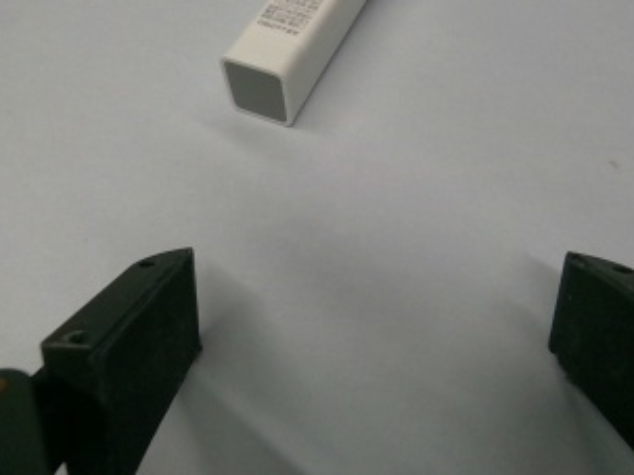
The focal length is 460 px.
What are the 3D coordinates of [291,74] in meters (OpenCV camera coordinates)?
(-0.006, -0.042, 0.118)

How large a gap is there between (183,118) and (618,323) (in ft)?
0.388

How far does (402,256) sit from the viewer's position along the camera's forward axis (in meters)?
0.110

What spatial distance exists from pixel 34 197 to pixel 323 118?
0.081 metres

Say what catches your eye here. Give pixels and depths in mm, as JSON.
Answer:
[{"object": "box", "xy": [289, 47], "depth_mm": 118}]

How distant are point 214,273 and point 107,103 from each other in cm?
6.8

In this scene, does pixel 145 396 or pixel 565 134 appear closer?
pixel 145 396

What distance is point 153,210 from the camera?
4.68 inches

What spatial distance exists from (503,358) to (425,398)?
0.020 metres

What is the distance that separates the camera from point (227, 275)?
109mm

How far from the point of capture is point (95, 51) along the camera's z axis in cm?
15.0

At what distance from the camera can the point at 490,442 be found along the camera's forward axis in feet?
0.294

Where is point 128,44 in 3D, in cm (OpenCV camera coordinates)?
(-6.2, -6.3, 15.1)

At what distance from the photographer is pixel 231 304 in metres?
0.106

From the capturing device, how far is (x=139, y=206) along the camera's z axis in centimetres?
12.0

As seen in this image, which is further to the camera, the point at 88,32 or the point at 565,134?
the point at 88,32

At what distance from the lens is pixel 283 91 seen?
11.9 centimetres

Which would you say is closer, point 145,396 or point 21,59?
point 145,396
